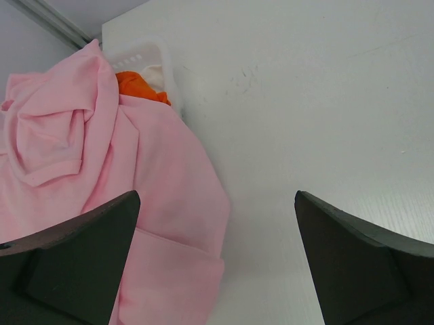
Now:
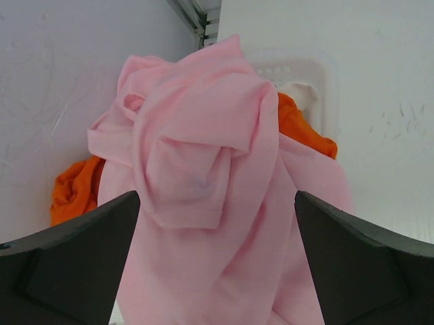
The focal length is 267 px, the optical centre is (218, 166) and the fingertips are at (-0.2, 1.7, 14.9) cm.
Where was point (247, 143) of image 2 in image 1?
[90, 103]
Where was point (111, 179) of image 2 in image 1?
out of view
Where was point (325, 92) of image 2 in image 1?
[162, 63]
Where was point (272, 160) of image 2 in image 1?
[113, 112]
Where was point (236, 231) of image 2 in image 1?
[92, 171]
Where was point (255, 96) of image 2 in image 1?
[91, 68]
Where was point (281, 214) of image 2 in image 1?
[126, 150]
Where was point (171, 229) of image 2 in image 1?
[40, 185]
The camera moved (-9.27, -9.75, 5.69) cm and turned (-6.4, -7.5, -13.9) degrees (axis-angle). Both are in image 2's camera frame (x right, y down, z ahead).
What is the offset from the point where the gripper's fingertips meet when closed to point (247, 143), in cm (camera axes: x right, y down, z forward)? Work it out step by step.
Same point in image 1: (90, 103)
Lens distortion: small
With the camera's turn undone = (90, 103) rotated by (6.4, 7.5, 13.9) degrees = (148, 50)
Shift in x = 148 - 247 = -99 px
Pixels from centre = 148 - 218 = -70 px
Depth = (focal length * move right - pixels from centre * move ahead) / shift = (267 * (-9.27) - (-70) * 5.69) / (-99) = (-2475.09 - (-398.3)) / (-99) = -2076.79 / (-99) = 21.0 cm
Right of the camera = (x - centre x) * depth / focal length = (247 - 218) * 21.0 / 267 = 2.3 cm
Down from the camera = (y - centre y) * depth / focal length = (143 - 166) * 21.0 / 267 = -1.8 cm
Offset = (right, down, depth) - fingertips = (2.3, -1.8, 21.0) - (-0.2, 1.7, 14.9) = (2.5, -3.5, 6.1) cm
Would closing now pinch that exact spot? no
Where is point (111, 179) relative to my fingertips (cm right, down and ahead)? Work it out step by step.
Same point in image 1: out of view, so can't triangulate
Depth: about 26.3 cm
Right of the camera = (x - centre x) * depth / focal length = (111 - 218) * 26.3 / 267 = -10.5 cm
Down from the camera = (y - centre y) * depth / focal length = (179 - 166) * 26.3 / 267 = 1.3 cm
Offset = (right, down, depth) - fingertips = (-10.5, 1.3, 26.3) - (-0.2, 1.7, 14.9) = (-10.3, -0.4, 11.4) cm
Would closing now pinch that exact spot? no
